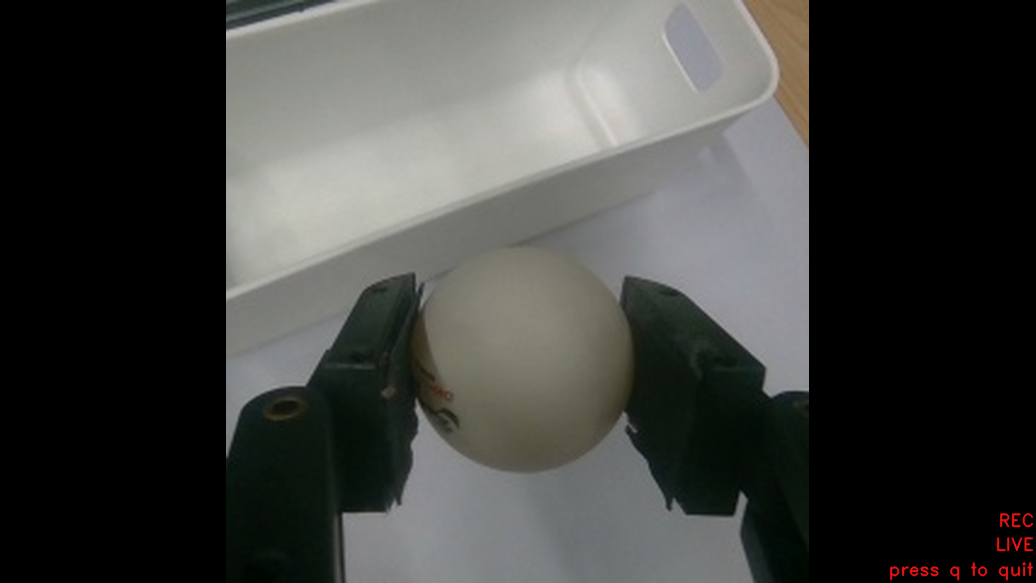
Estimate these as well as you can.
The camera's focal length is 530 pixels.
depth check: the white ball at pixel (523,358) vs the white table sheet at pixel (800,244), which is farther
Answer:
the white table sheet
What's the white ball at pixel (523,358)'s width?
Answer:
3.5 cm
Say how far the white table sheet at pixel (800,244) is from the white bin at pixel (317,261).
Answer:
27.7 cm
